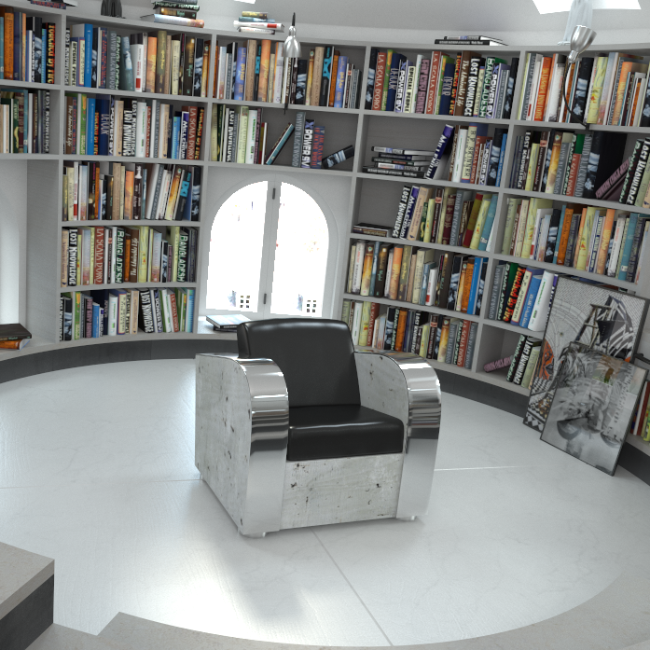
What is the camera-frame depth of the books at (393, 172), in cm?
522.5
